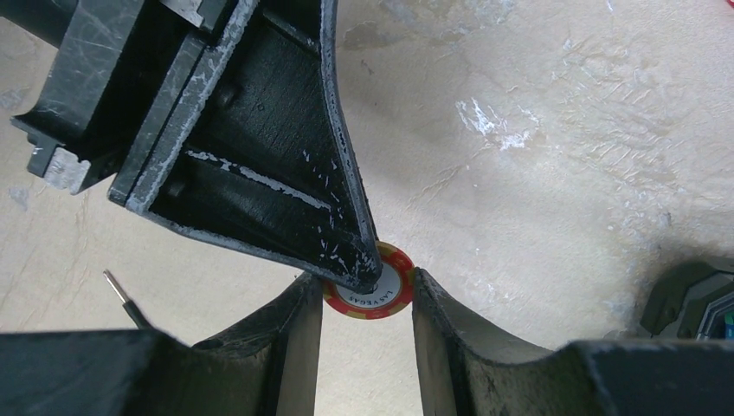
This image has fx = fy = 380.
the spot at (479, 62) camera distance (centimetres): 20.5
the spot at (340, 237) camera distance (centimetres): 12.2
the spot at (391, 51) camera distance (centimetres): 20.9
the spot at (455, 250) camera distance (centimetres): 23.8
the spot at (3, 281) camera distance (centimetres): 30.0
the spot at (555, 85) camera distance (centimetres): 20.3
